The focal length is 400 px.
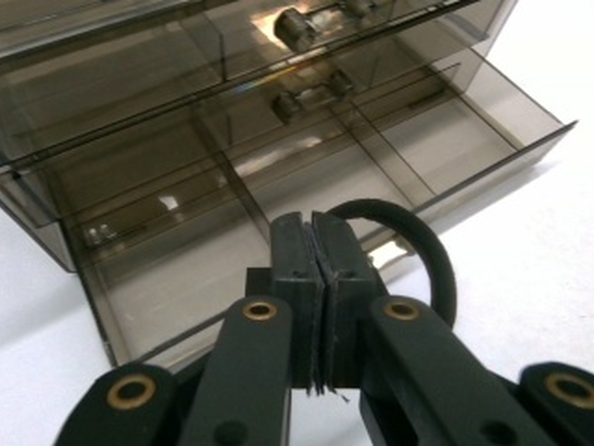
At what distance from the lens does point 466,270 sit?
0.190m

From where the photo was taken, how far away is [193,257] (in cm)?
17.9

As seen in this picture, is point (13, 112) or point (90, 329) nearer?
point (13, 112)

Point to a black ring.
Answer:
(429, 255)

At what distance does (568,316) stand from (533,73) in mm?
160

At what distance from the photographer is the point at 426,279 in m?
0.186

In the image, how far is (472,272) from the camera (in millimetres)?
190

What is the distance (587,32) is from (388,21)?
0.217 m

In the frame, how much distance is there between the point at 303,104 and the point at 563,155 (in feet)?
0.529

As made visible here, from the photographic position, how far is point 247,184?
20.0 cm

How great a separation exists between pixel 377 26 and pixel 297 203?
8.4 cm

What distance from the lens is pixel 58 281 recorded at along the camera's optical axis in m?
0.168

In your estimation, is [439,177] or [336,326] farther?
[439,177]

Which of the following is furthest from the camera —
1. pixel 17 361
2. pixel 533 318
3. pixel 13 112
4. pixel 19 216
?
pixel 533 318

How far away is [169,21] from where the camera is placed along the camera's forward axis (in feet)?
0.355

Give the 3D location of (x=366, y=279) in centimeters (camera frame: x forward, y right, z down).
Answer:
(7.8, 1.3, 1.1)

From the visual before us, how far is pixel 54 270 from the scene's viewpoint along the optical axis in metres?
0.171

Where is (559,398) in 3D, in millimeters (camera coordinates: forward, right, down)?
(56, 35, 24)
